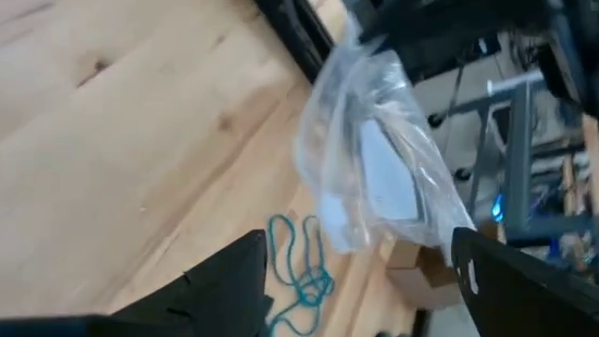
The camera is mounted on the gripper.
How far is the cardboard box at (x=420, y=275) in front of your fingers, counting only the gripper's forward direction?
13.7in.

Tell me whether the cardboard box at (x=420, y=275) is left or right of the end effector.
Right.

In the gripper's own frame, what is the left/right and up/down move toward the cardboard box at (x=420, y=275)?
4.8in right and 9.8in down.

